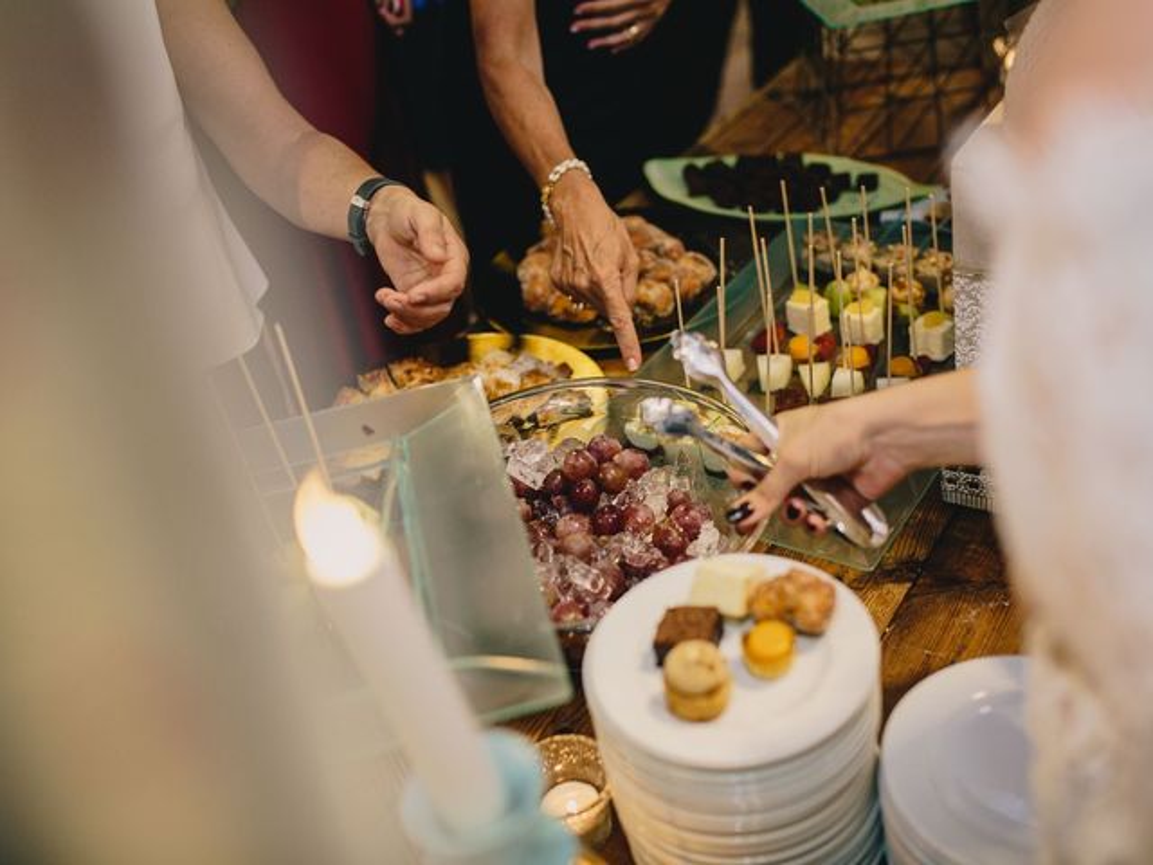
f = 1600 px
Is the glass serving dish @ (669, 469) further back in the scene than the glass tray @ (743, 337)?
A: Yes
B: No
B
I'd like to know the distance between the glass serving dish @ (669, 469) and the white candle @ (399, 658).
A: 0.815 meters
B: 0.550 meters
B
What's the depth to the white candle @ (399, 658)?
A: 2.953 meters
B: 0.714 meters
C: 1.146 meters
D: 1.839 meters
B
Quick one: depth of the tray of food @ (835, 339)?
A: 1.495 meters
B: 0.925 meters
A
depth of the white plate @ (753, 698)
A: 0.932 meters
B: 3.126 meters
C: 1.706 meters
A
Tell me which of the serving platter @ (836, 208) and the surface at (773, 482) is more distant from the lens.
A: the serving platter @ (836, 208)
B: the surface at (773, 482)
A
